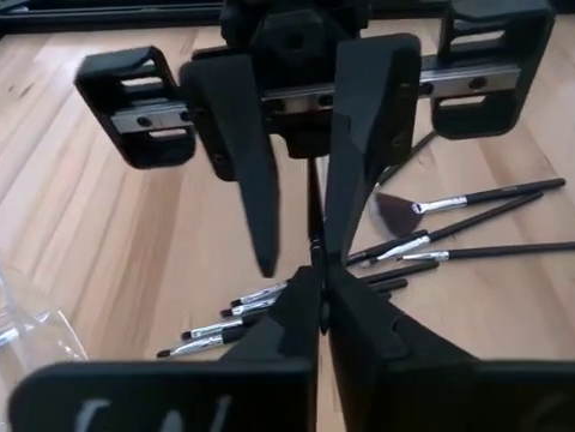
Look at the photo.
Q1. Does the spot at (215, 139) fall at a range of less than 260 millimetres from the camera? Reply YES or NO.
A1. YES.

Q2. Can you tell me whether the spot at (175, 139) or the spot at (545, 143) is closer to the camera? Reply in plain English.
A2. The spot at (175, 139) is the nearer one.

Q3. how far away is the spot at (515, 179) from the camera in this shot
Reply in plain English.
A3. Approximately 303 millimetres.

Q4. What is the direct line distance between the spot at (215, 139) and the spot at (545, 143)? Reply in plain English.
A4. About 306 millimetres apart.

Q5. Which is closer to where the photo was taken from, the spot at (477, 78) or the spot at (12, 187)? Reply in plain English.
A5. The spot at (477, 78) is closest.

